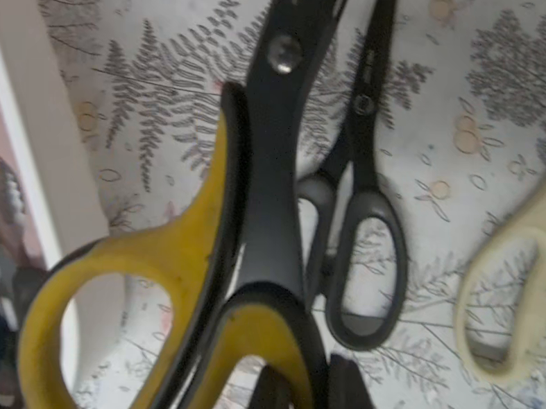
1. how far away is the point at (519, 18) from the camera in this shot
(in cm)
20.3
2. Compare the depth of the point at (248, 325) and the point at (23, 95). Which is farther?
point at (23, 95)
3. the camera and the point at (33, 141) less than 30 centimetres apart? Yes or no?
yes
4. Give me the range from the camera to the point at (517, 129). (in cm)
20.7
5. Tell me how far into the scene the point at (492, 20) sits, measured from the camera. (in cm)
20.4
